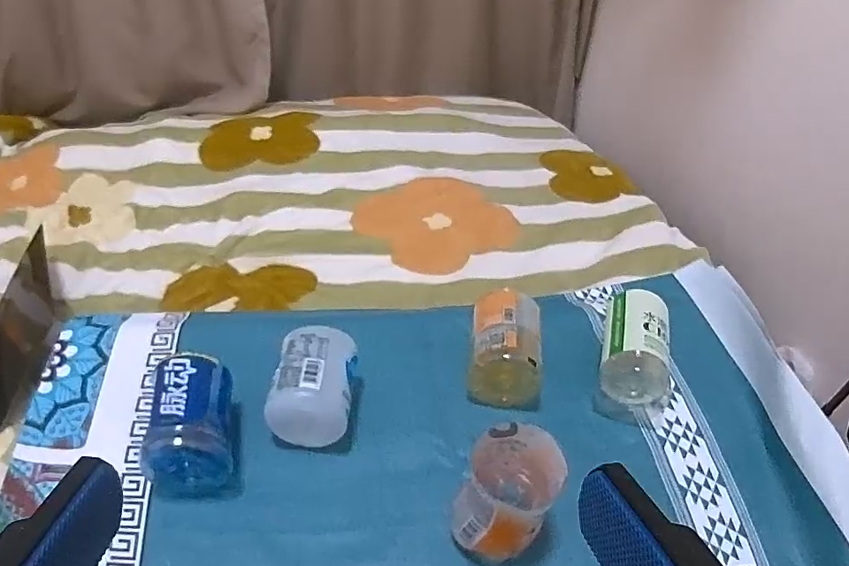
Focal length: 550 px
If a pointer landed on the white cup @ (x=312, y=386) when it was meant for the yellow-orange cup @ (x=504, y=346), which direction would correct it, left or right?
right
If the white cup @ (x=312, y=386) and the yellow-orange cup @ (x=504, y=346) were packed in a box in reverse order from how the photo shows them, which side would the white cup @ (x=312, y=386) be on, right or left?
right
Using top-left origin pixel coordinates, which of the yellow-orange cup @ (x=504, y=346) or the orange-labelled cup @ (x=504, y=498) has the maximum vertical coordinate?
the orange-labelled cup
